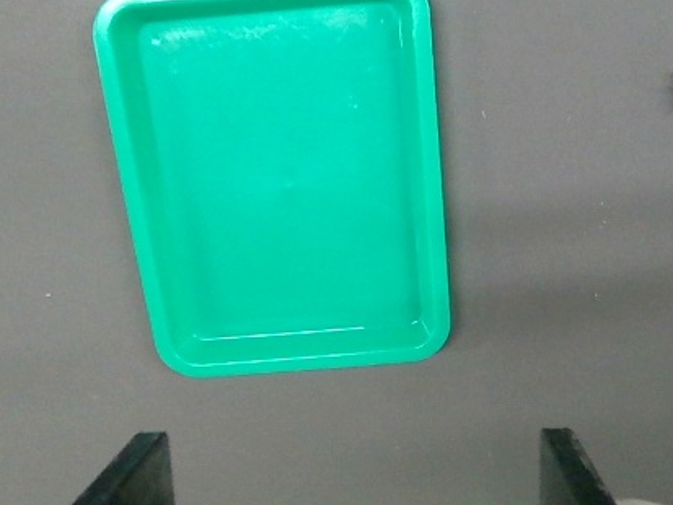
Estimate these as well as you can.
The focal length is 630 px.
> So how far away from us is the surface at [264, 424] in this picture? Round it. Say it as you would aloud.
sixty-three centimetres
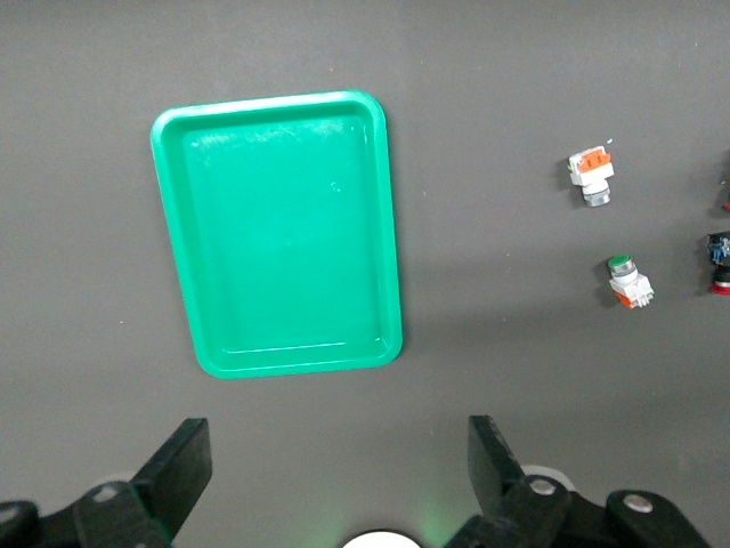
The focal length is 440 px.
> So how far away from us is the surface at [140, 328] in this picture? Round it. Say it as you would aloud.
fifty-eight centimetres
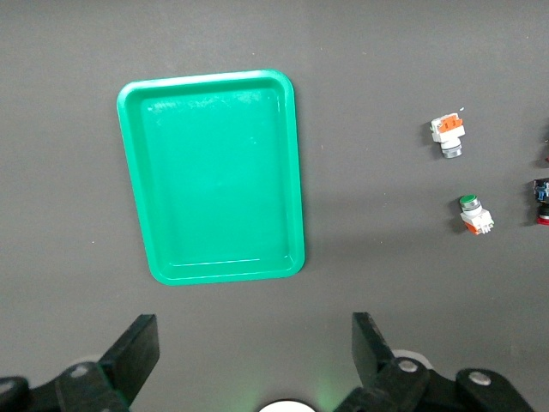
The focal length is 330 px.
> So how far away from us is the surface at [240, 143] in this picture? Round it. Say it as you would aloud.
fifty-three centimetres
